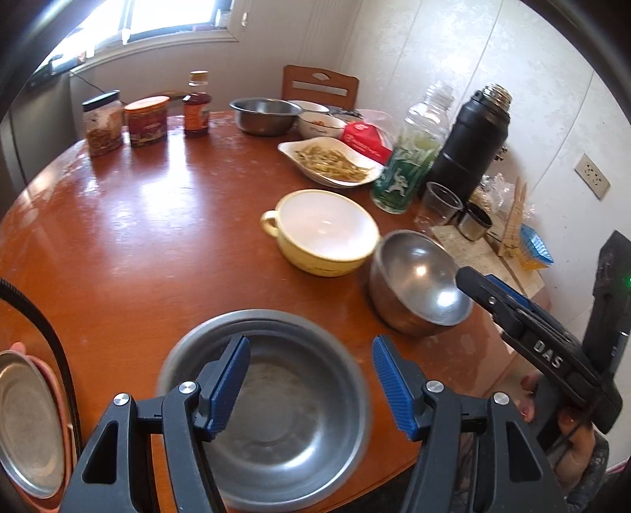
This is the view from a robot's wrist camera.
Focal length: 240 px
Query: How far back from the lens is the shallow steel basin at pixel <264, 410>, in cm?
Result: 17.0 centimeters
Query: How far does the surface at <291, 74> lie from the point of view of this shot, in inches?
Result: 34.1 inches
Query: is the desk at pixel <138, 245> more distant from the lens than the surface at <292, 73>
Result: Nope
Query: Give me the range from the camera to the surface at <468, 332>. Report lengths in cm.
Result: 26.7 centimeters
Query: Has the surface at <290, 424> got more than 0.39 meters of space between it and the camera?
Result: Nope
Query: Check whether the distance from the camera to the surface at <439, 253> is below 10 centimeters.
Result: Nope
